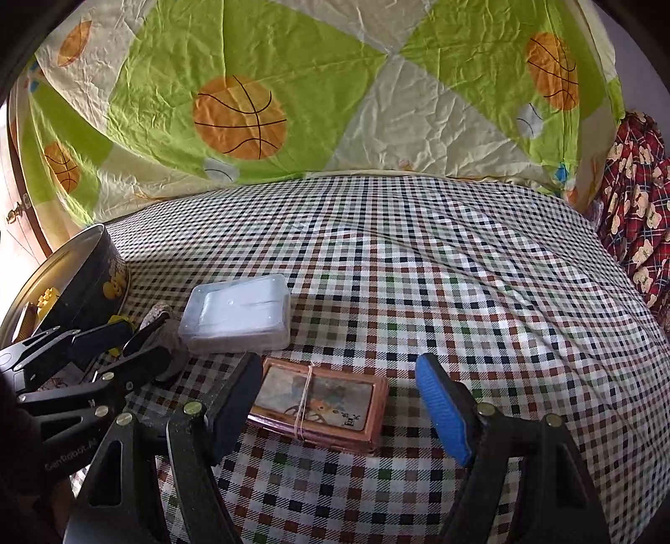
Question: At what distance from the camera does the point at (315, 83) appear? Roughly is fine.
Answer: About 28 cm

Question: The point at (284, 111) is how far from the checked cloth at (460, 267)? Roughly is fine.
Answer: About 33 cm

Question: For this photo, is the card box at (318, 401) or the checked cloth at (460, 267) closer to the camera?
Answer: The card box

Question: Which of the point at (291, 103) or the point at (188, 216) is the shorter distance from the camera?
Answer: The point at (291, 103)

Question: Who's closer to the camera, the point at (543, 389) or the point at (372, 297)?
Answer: The point at (543, 389)

